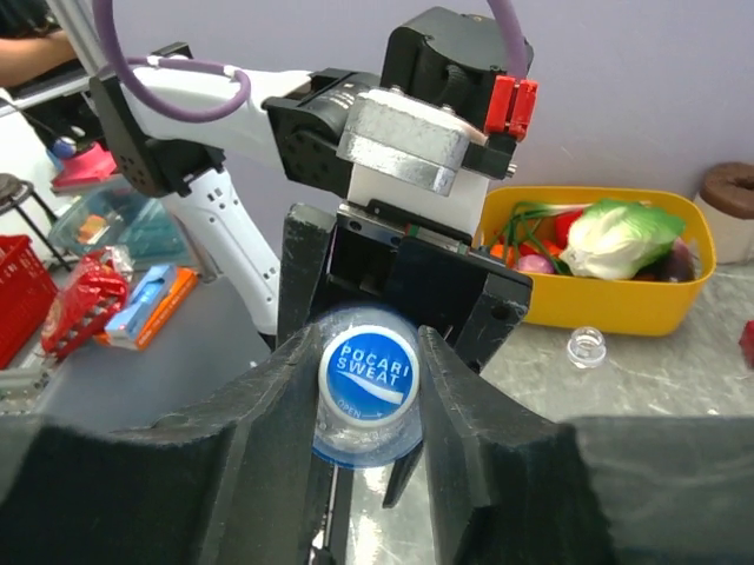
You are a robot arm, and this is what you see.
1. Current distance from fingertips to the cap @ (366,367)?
about 1.7 centimeters
